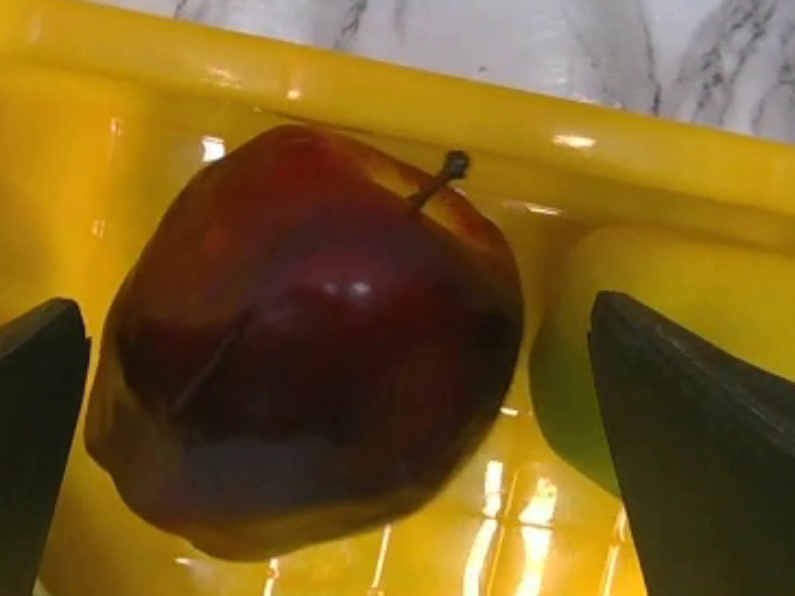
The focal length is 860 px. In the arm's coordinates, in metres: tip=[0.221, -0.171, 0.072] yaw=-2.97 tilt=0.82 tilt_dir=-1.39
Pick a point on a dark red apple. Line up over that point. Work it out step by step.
Dark red apple: at (313, 332)
Going straight down, the gripper lands at: (335, 318)
Error right in the image ≈ -0.003 m
Error up in the image ≈ 0.001 m
Image right, in the arm's axes = (cos(yaw), sin(yaw)) = (cos(-2.97), sin(-2.97)) = (-0.985, -0.171)
Image up, in the arm's axes = (-sin(yaw), cos(yaw)) = (0.171, -0.985)
Move = error right × image right + error up × image up = -0.003 × (-0.985, -0.171) + 0.001 × (0.171, -0.985) = (0.003, 0.000) m
Goal = tip + move = (0.221, -0.171) + (0.003, 0.000) = (0.224, -0.171) m
Length of the move = √(0.003² + 0.000²) = 0.003 m
Lined up to begin with (within 0.02 m)? 0.003 < 0.02, so yes
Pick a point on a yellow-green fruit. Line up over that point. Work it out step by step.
Yellow-green fruit: at (758, 332)
Going straight down, the gripper lands at: (335, 318)
Error right in the image ≈ 0.071 m
Error up in the image ≈ -0.002 m
Image right, in the arm's axes = (cos(yaw), sin(yaw)) = (cos(-2.97), sin(-2.97)) = (-0.985, -0.171)
Image up, in the arm's axes = (-sin(yaw), cos(yaw)) = (0.171, -0.985)
Move = error right × image right + error up × image up = 0.071 × (-0.985, -0.171) + (-0.002) × (0.171, -0.985) = (-0.070, -0.010) m
Goal = tip + move = (0.221, -0.171) + (-0.070, -0.010) = (0.151, -0.181) m
Length of the move = √((-0.070)² + (-0.010)²) = 0.071 m
Lined up to begin with (within 0.02 m)? 0.071 ≥ 0.02, so no
